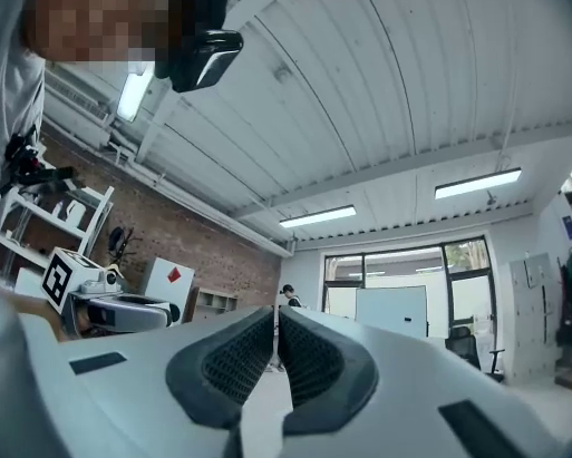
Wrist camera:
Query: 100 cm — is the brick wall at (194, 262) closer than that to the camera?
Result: no
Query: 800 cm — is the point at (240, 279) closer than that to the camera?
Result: yes
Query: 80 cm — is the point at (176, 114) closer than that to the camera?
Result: no
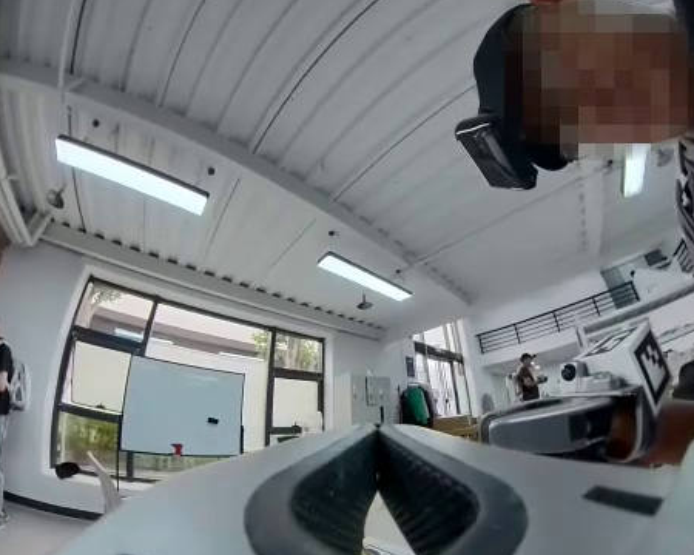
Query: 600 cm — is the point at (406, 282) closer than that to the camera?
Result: yes
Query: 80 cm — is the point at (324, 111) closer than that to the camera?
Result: no
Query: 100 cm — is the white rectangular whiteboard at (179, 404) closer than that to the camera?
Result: no
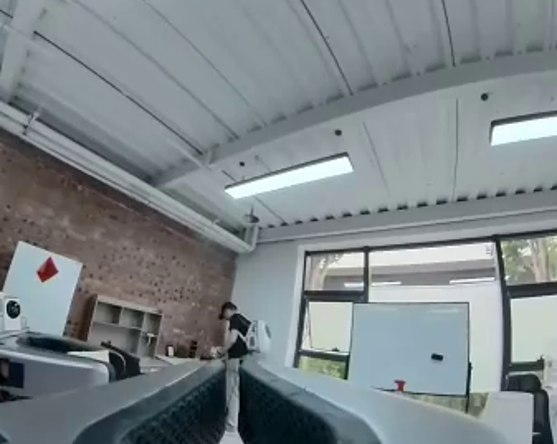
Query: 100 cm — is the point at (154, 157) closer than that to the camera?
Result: no
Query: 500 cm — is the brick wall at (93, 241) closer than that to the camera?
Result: yes
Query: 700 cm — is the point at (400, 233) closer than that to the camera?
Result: yes
